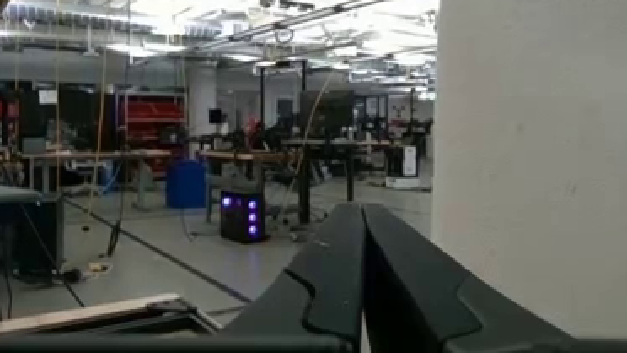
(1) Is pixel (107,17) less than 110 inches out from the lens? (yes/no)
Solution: no
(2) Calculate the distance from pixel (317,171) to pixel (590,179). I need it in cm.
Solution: Best guess: 584 centimetres.
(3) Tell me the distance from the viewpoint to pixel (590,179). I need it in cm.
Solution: Roughly 17 centimetres.
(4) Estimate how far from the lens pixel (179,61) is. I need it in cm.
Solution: That's 519 centimetres.
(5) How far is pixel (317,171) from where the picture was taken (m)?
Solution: The camera is 6.00 metres from pixel (317,171).
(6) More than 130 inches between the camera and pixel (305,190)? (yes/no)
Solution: yes
